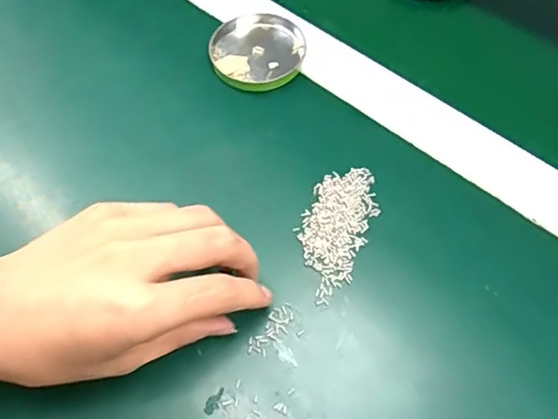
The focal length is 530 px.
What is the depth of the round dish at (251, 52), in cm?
37.3
